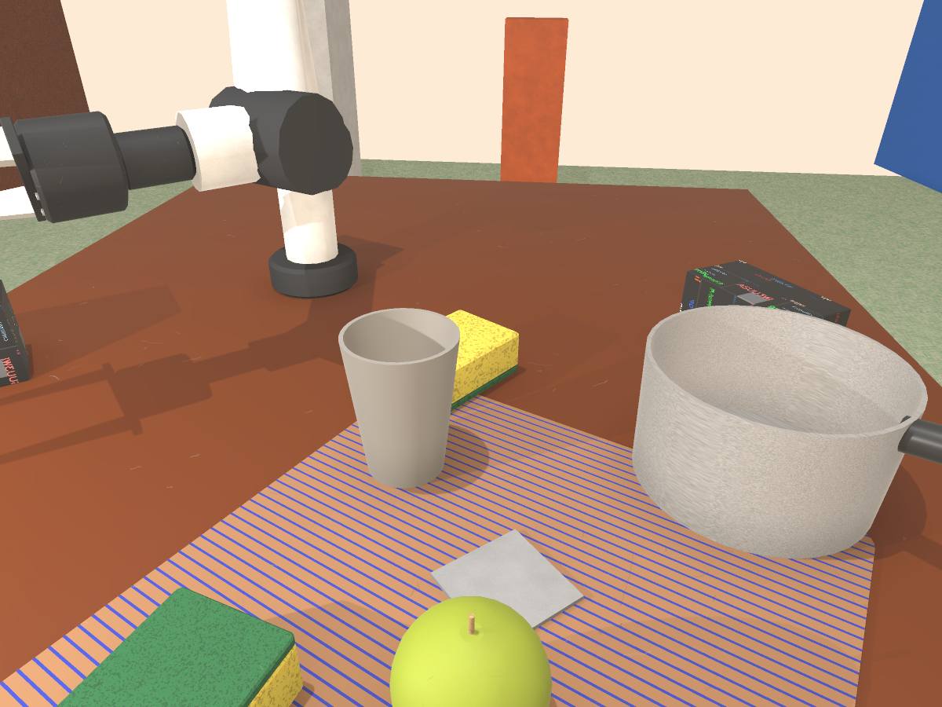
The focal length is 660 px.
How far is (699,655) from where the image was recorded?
34.9 cm

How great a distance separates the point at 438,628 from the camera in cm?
28.5

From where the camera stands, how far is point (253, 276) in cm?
79.8

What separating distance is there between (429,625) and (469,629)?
2.0cm

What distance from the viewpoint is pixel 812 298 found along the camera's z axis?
56.9cm

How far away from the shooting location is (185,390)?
575 millimetres

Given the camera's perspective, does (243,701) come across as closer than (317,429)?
Yes

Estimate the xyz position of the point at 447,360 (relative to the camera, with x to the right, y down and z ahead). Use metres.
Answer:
(-0.015, 0.004, 0.417)

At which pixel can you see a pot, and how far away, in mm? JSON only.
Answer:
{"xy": [766, 465], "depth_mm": 378}

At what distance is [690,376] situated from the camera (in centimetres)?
52.9

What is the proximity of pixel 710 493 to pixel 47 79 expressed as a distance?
4783 mm

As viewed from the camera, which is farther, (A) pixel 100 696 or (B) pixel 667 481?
(B) pixel 667 481

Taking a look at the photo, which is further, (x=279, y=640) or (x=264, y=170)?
(x=264, y=170)

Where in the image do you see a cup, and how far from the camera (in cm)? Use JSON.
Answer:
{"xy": [402, 391], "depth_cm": 41.1}

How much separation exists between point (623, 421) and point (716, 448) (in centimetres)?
15.0

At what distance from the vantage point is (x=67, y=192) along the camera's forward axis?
43.5cm

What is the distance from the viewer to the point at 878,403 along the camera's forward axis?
17.91 inches

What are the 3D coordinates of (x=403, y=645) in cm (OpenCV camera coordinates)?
(-3.0, 13.0, 29.2)

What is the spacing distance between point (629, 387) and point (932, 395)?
0.265 m
